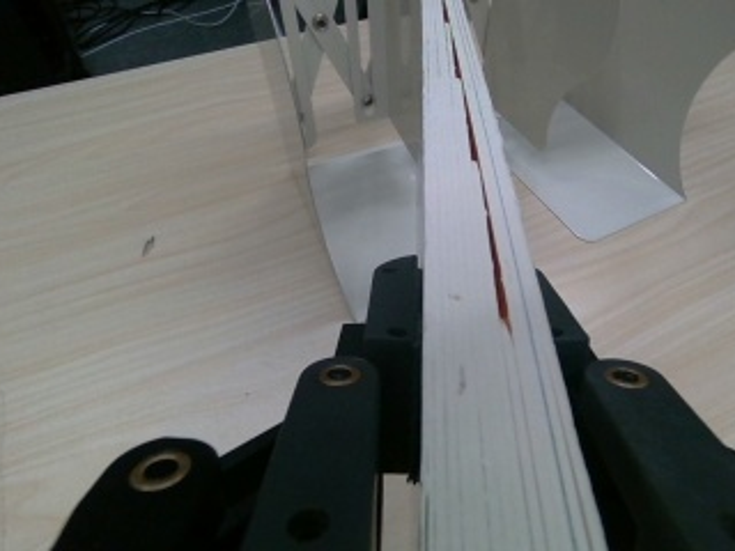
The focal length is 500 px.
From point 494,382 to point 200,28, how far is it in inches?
76.08

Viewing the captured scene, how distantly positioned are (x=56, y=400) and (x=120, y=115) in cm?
24.4

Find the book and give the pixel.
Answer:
(467, 285)

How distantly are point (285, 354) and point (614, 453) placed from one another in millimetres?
213

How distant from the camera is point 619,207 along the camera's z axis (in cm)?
30.7

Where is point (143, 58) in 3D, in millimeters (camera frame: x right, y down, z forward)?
(-687, -672, 1595)

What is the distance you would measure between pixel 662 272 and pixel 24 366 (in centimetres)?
34.9

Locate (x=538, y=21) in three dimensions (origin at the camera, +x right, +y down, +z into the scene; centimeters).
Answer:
(9.8, -14.6, 27.6)

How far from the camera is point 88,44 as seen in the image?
1.65m

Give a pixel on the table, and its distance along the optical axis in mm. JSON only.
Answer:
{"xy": [134, 251], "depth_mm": 313}

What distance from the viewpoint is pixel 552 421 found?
0.06 m

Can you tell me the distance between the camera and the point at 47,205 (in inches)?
13.52

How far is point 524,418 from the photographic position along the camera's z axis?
0.06 meters

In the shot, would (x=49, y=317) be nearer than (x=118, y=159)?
Yes

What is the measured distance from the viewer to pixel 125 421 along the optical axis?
0.24m

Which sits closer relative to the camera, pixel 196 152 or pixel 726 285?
pixel 726 285

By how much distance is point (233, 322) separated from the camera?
10.81 inches

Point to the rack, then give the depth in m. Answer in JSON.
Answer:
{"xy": [605, 104], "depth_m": 0.341}

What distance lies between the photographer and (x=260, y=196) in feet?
1.10

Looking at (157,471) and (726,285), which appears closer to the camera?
(157,471)
